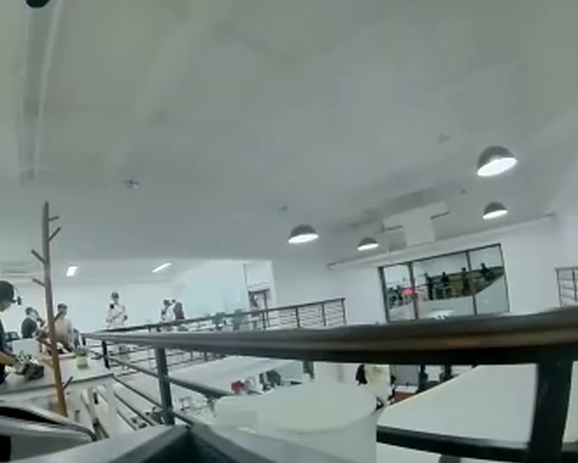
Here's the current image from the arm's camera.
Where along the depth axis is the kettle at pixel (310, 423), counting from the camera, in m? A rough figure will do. about 0.23 m
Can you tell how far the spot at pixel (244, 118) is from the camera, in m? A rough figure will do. about 3.64 m
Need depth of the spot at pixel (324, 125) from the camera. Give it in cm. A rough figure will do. about 411 cm
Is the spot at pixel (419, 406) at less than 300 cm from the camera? yes
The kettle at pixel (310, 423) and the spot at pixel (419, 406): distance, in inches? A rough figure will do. about 79 in
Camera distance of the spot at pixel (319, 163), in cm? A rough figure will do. about 492 cm
